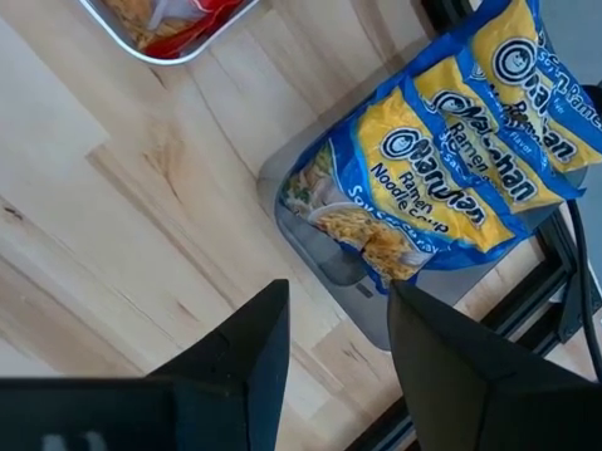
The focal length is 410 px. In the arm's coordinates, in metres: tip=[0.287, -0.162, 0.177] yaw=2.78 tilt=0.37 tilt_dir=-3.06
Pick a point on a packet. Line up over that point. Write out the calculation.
Packet: at (451, 86)
Spot straight below the gripper: (228, 202)
Gap right in the image ≈ 0.104 m
Gap up in the image ≈ 0.070 m
Image right, in the arm's axes = (cos(yaw), sin(yaw)) = (cos(2.78), sin(2.78)) = (-0.935, 0.354)
Image up, in the arm's axes = (-sin(yaw), cos(yaw)) = (-0.354, -0.935)
Move = gap right × image right + gap up × image up = 0.104 × (-0.935, 0.354) + 0.070 × (-0.354, -0.935) = (-0.122, -0.029) m
Target = tip + move = (0.287, -0.162) + (-0.122, -0.029) = (0.165, -0.191) m
Length of the move = √((-0.122)² + (-0.029)²) = 0.125 m
Lined up already (within 0.02 m)? 0.125 ≥ 0.02, so no
